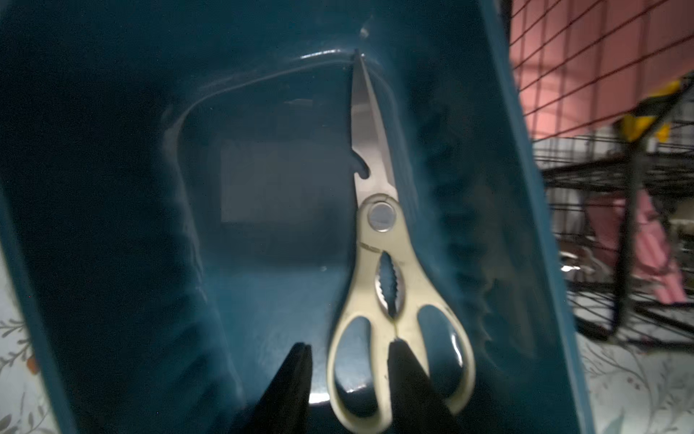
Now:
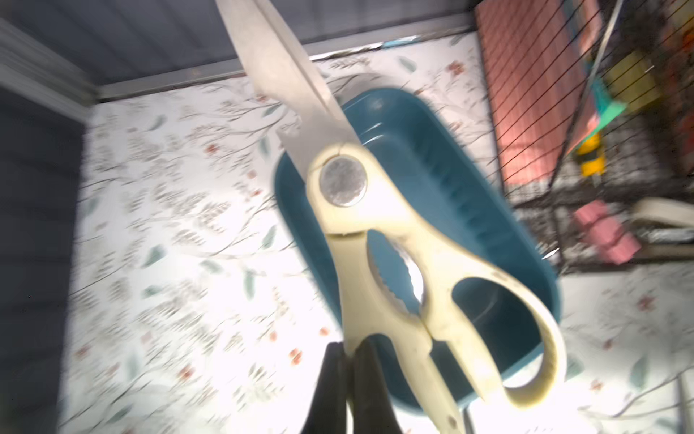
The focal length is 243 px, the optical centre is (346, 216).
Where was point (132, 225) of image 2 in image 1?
out of view
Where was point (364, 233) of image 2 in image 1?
moved
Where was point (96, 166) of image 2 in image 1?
out of view
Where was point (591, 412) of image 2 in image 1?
out of view
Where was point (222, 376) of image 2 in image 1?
out of view
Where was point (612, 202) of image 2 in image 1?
[652, 193]
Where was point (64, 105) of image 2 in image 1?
out of view
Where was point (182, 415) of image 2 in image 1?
out of view
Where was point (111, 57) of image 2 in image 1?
out of view
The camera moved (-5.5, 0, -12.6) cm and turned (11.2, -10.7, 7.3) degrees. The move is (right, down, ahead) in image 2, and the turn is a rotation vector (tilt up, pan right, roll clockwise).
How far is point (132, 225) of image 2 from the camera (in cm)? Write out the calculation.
Match in image 1: out of view, so can't triangulate
Depth by eye ~ 31.8 cm
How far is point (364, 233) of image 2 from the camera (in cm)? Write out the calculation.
Match in image 1: it moved, so can't triangulate
Depth by eye ~ 8.3 cm
